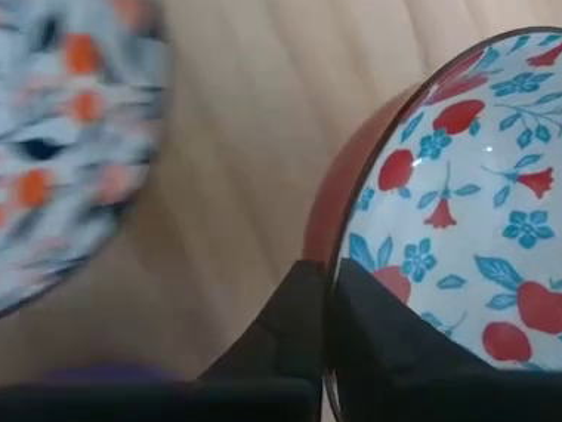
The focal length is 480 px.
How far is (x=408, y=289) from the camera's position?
0.15 meters

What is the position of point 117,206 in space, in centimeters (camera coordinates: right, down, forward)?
(-3.9, -0.1, 11.4)

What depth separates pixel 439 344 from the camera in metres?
0.07

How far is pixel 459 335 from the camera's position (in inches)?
6.21

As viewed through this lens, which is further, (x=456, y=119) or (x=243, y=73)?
(x=243, y=73)

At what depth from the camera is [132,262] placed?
169 millimetres

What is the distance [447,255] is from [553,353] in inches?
1.73

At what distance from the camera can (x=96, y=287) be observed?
166 millimetres

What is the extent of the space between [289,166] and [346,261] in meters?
0.09

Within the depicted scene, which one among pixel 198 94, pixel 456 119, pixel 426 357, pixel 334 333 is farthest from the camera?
pixel 198 94

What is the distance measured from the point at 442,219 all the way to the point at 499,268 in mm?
26

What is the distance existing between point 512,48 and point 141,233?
0.420 ft

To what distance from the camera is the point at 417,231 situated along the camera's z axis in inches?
6.18

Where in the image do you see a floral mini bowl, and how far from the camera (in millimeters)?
(502, 211), 161 millimeters

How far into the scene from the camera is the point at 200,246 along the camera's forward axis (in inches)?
6.93

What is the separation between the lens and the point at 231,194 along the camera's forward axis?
17.7 cm

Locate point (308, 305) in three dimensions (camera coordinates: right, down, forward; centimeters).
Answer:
(0.5, 1.6, 8.0)

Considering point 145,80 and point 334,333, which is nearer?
point 334,333
